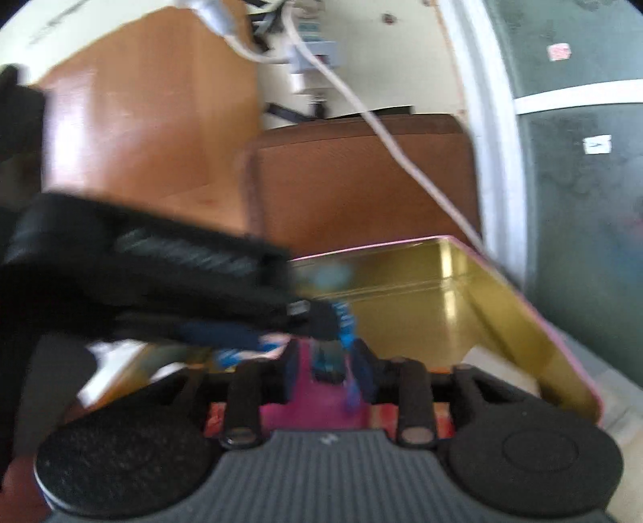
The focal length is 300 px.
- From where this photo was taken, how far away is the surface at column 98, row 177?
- 35.1 centimeters.
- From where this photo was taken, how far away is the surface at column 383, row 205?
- 42.2 centimeters.
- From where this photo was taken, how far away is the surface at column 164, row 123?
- 34.7 centimeters.
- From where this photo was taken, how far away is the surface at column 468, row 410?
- 6.4 centimeters.
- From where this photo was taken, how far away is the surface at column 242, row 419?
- 6.2 centimeters.
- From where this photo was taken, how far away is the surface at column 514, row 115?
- 31.3 centimeters.
